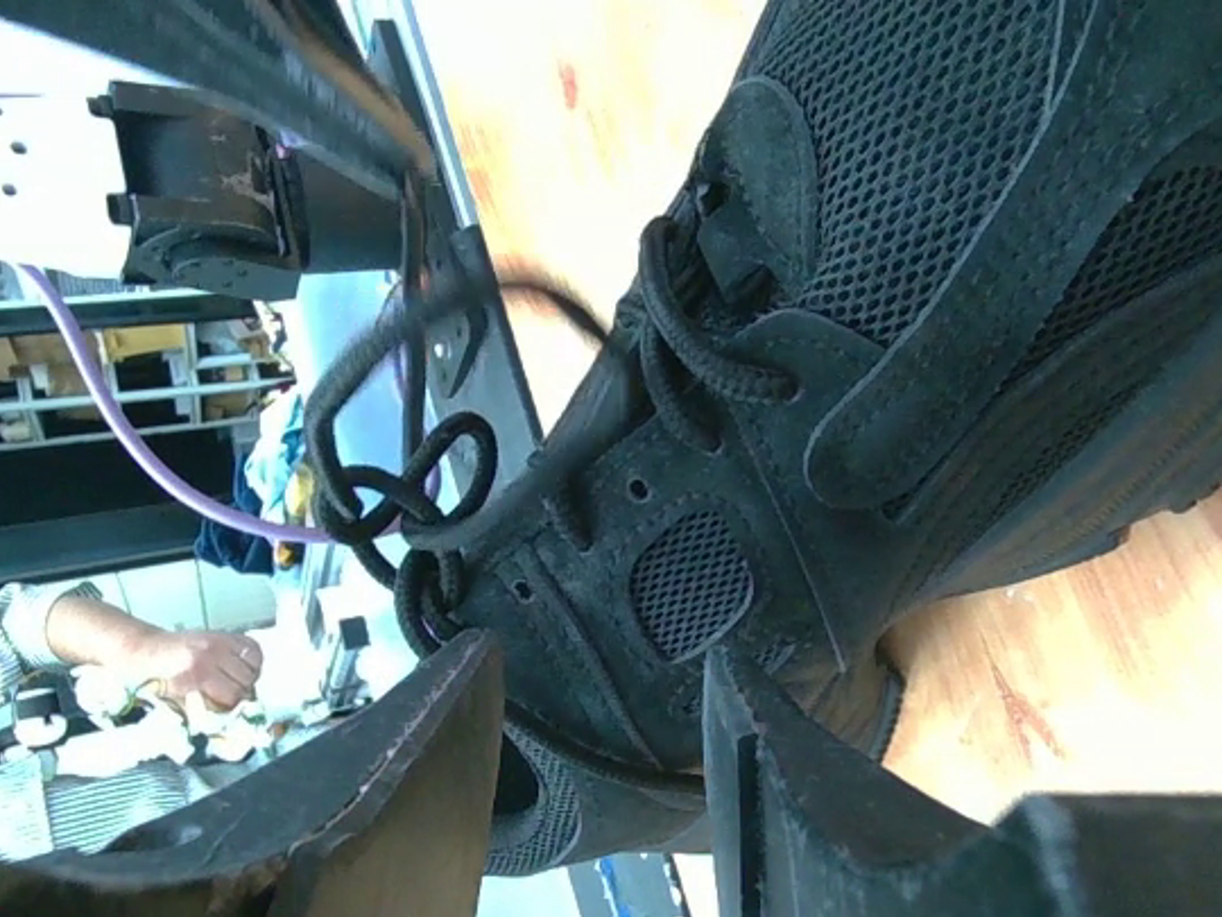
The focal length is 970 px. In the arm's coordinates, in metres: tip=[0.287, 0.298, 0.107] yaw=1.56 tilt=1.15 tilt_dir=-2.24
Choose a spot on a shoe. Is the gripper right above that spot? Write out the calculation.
Shoe: at (1030, 238)
Where the gripper would land: (929, 579)
Offset right in the image ≈ 0.046 m
Offset up in the image ≈ 0.060 m
Image right, in the arm's axes = (cos(yaw), sin(yaw)) = (cos(1.56), sin(1.56)) = (0.011, 1.000)
Image up, in the arm's axes = (-sin(yaw), cos(yaw)) = (-1.000, 0.011)
Move = offset right × image right + offset up × image up = 0.046 × (0.011, 1.000) + 0.060 × (-1.000, 0.011) = (-0.059, 0.047) m
New position = tip + move = (0.287, 0.298) + (-0.059, 0.047) = (0.228, 0.345) m
Length of the move = √((-0.059)² + 0.047²) = 0.075 m
Lined up (within 0.02 m)? 0.075 ≥ 0.02, so no
